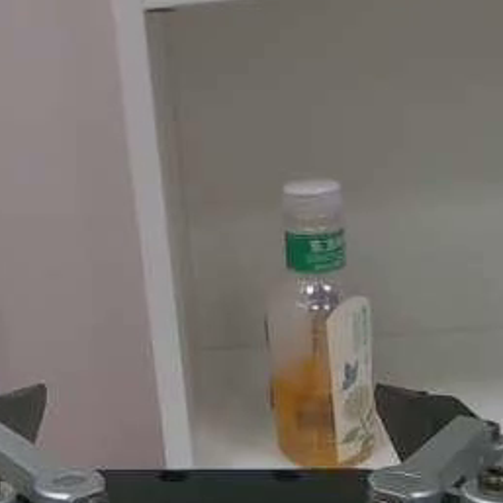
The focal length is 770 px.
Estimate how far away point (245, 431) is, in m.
0.61
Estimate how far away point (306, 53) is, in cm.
68.6
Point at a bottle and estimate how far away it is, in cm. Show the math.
Location: (316, 323)
Endpoints: (266, 327), (367, 320)
Span in pixels = sqrt((367 - 266)^2 + (327 - 320)^2) = 101 px
Actual span ≈ 7.0 cm
Distance = focal length * actual span / span in pixels = 770 * 7.0 / 101 = 53.4 cm
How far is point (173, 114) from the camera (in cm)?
65.9
